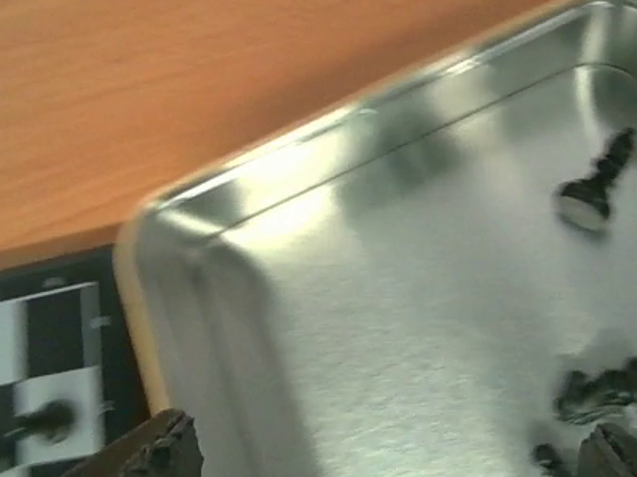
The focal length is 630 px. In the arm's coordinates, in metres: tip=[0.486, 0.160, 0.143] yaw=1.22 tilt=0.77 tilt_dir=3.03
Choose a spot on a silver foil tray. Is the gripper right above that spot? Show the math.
Silver foil tray: pixel (366, 302)
Going straight down, the gripper lands at: (483, 417)
Error right in the picture ≈ -0.041 m
Error up in the picture ≈ 0.042 m
Picture right, in the arm's axes = (cos(yaw), sin(yaw)) = (cos(1.22), sin(1.22)) = (0.344, 0.939)
Picture up, in the arm's axes = (-sin(yaw), cos(yaw)) = (-0.939, 0.344)
Move = error right × picture right + error up × picture up = -0.041 × (0.344, 0.939) + 0.042 × (-0.939, 0.344) = (-0.054, -0.024) m
New position = tip + move = (0.486, 0.160) + (-0.054, -0.024) = (0.432, 0.136) m
Distance to move = √((-0.054)² + (-0.024)²) = 0.059 m
Lined up (within 0.02 m)? 0.059 ≥ 0.02, so no
